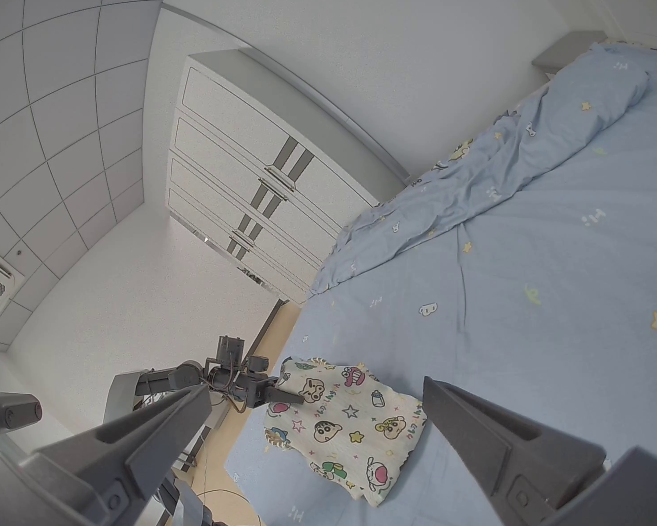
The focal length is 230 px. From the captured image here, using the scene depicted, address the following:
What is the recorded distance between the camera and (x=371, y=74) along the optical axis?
1243 millimetres

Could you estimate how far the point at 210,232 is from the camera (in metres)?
2.180

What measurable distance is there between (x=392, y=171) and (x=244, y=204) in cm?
117.5

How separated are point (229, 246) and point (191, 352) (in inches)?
73.04

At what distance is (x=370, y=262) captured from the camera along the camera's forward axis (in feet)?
3.083

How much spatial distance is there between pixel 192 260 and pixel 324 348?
10.923 ft

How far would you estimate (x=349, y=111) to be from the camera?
1463 mm

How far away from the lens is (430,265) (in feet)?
2.129

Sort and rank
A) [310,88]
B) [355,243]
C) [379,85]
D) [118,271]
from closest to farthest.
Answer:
1. [355,243]
2. [379,85]
3. [310,88]
4. [118,271]

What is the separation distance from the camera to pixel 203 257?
343.6 cm

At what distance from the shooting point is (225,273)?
11.665 feet

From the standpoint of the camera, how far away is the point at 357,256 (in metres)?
1.027

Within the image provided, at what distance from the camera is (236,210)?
5.930 ft

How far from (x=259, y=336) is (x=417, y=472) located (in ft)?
11.752

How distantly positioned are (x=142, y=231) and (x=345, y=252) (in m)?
3.597

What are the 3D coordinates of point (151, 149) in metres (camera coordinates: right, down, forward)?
(-2.196, -1.469, 2.258)

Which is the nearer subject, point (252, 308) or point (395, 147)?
point (395, 147)

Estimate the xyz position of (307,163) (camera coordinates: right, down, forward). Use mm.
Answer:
(-122, -596, 1320)

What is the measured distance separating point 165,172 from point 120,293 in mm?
1833

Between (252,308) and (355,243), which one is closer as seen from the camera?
(355,243)

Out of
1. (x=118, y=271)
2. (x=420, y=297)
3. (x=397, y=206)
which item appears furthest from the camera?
(x=118, y=271)

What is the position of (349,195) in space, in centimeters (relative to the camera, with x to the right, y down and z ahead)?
(13.3, -40.9, 138.9)

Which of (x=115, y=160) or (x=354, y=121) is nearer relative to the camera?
(x=354, y=121)
